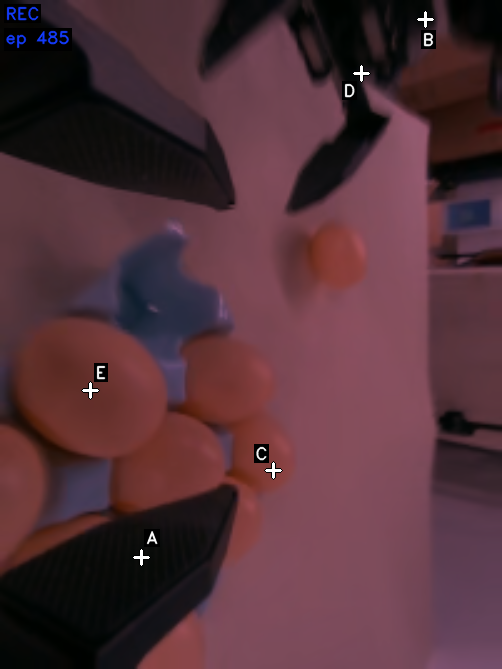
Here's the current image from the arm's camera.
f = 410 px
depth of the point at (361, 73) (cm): 21
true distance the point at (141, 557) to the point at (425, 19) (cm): 23
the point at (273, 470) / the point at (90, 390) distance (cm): 12
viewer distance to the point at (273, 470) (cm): 21
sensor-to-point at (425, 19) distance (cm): 18
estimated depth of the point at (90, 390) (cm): 13
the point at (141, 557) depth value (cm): 7
